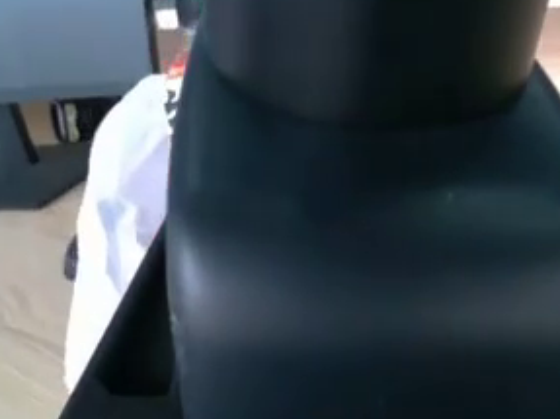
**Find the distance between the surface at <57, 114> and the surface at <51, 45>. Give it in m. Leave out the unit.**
0.182

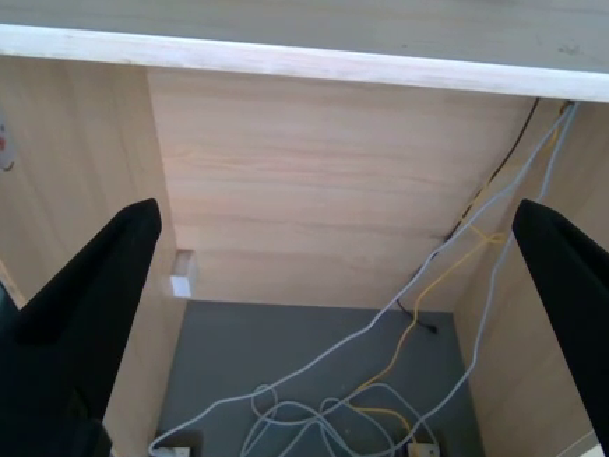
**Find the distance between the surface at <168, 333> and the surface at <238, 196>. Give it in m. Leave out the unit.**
0.371

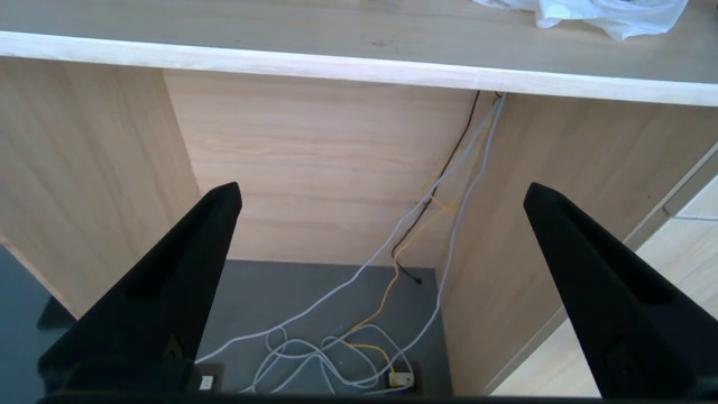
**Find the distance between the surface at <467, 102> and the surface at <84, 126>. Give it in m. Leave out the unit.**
0.736

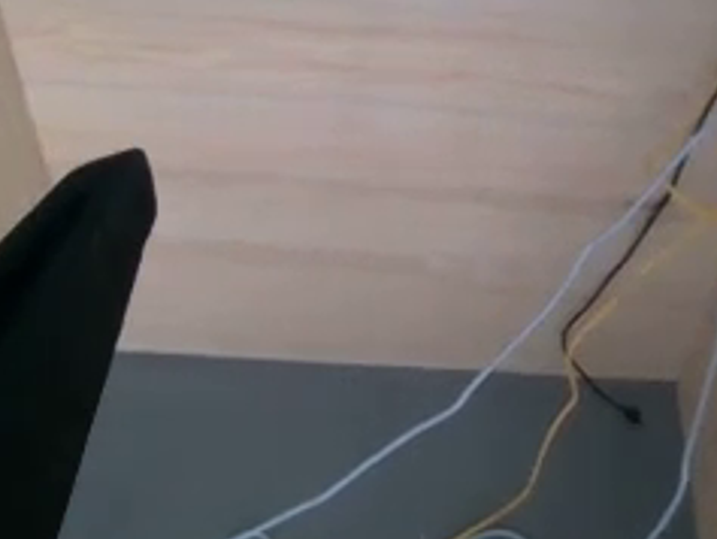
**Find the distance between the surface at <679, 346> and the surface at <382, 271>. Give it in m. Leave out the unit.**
0.380

